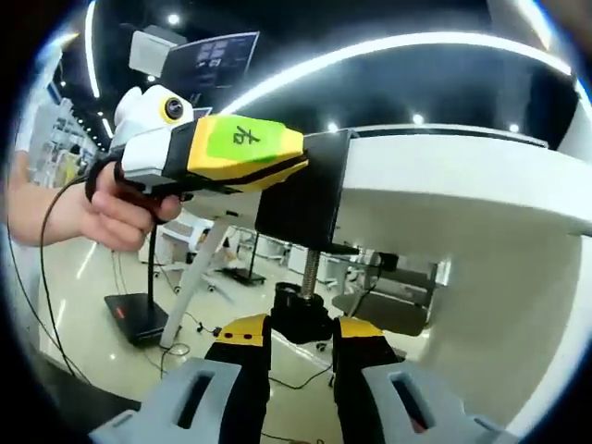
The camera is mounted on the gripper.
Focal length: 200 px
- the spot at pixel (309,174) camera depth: 0.3 feet
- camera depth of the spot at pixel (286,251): 11.0 feet
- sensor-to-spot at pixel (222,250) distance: 6.1 feet
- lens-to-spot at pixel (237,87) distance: 2.2 feet
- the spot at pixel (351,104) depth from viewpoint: 8.8 feet
